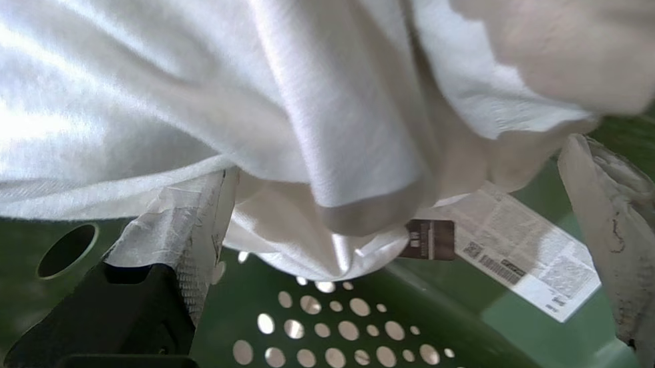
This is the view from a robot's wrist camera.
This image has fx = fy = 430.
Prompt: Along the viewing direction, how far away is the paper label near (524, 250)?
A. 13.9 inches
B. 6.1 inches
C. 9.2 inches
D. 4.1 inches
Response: A. 13.9 inches

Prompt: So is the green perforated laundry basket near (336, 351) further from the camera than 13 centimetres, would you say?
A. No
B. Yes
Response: B. Yes

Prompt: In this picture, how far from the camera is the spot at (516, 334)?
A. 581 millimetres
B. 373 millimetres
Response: B. 373 millimetres

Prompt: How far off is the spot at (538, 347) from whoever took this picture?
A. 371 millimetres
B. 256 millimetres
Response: A. 371 millimetres

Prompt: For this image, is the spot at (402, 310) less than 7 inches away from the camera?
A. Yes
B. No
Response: B. No

